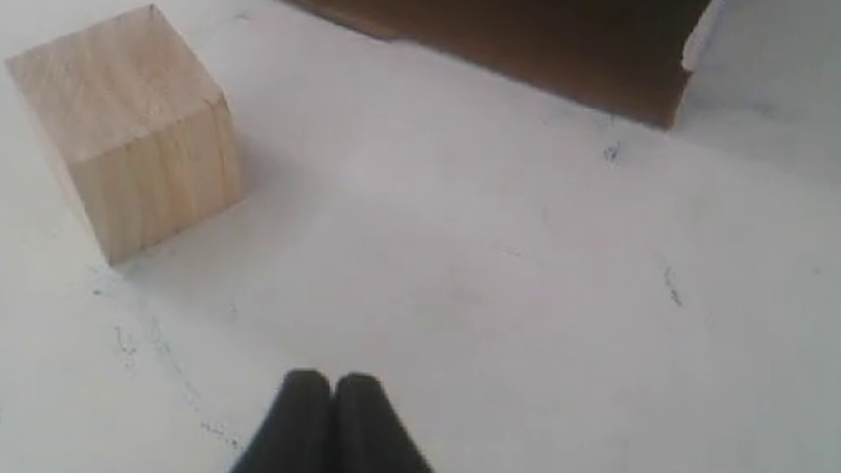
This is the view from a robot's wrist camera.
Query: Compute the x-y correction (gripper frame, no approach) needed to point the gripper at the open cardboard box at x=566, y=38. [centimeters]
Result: right 12 centimetres, up 1 centimetre
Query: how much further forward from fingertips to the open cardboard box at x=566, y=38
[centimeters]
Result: ~30 centimetres
